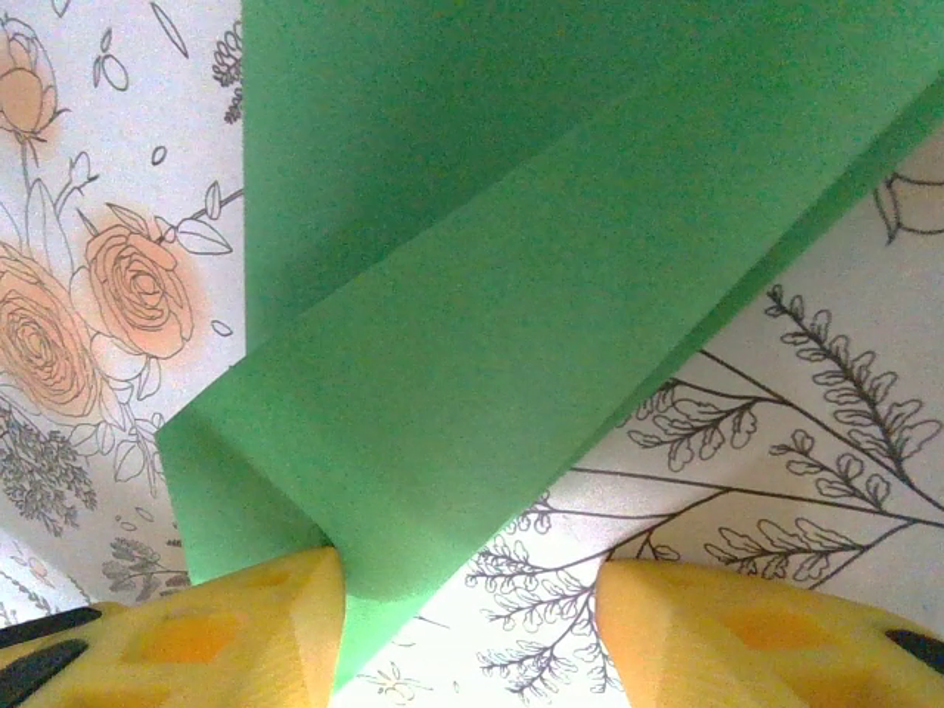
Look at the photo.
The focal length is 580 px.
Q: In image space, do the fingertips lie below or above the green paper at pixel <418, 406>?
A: In the picture, the fingertips are below the green paper at pixel <418, 406>.
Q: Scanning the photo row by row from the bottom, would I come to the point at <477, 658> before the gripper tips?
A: Yes.
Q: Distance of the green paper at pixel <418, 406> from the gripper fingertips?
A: 1.2 in away.
